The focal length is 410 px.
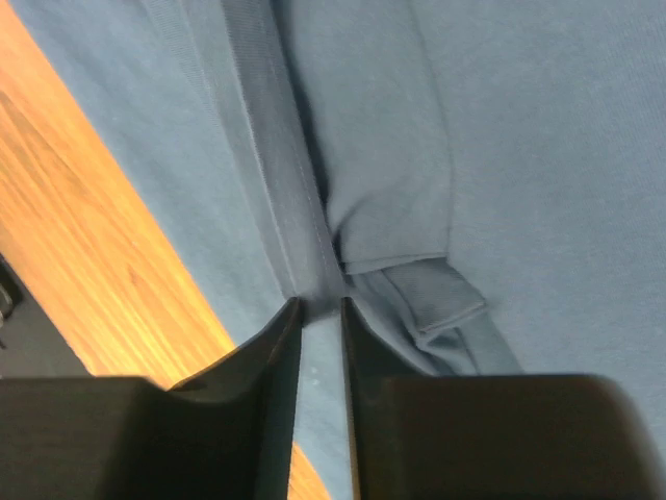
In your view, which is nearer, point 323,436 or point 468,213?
point 468,213

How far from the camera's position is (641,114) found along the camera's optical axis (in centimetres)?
11.4

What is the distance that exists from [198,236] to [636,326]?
0.595 feet

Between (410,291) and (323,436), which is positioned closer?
(410,291)

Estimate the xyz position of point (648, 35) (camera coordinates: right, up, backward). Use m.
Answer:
(0.083, 0.057, -0.108)

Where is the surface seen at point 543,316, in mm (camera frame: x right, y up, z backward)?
(75, -23, -146)

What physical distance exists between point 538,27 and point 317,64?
0.070 metres

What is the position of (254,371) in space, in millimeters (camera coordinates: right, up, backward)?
(-16, -24, -84)

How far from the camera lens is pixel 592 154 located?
123 mm

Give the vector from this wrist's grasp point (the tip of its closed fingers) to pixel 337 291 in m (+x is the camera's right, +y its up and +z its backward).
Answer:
(0.006, 0.004, -0.011)

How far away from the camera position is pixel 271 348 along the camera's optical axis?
0.320 feet

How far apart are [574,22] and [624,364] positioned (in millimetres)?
111

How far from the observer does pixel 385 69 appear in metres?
0.135

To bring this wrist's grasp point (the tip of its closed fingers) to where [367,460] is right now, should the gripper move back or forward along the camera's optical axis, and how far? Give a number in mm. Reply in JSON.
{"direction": "back", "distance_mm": 91}

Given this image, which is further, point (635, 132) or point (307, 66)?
point (307, 66)

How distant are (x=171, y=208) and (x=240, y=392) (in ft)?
0.509

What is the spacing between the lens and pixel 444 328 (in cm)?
15.0

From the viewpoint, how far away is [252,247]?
0.188 meters

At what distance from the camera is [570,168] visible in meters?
0.126

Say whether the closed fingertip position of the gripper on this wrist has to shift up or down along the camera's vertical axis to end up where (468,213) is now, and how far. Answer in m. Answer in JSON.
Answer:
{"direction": "up", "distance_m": 0.033}

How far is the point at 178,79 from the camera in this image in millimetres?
173

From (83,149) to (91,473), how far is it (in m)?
0.226

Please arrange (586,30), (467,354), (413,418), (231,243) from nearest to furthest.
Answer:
(413,418) < (586,30) < (467,354) < (231,243)

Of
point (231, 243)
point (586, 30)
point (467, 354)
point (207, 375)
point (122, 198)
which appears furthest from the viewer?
point (122, 198)

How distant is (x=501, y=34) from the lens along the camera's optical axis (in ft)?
0.394

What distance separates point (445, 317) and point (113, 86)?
0.585 ft

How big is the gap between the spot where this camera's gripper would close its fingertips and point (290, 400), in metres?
0.041
